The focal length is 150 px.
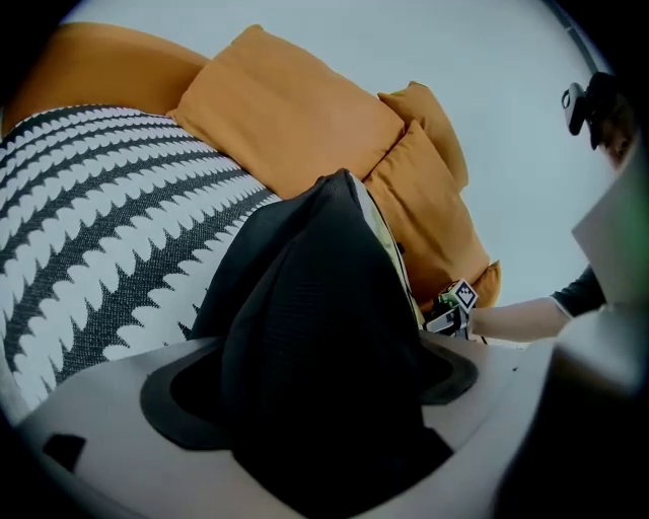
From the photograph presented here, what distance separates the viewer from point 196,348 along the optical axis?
80 mm

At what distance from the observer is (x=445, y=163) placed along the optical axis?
0.298 metres

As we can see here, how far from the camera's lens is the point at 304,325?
0.084 meters

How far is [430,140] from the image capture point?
0.282 m

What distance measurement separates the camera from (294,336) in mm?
83

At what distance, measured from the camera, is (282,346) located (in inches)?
3.22

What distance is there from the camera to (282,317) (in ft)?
0.285

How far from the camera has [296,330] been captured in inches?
3.29

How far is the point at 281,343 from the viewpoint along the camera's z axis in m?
0.082
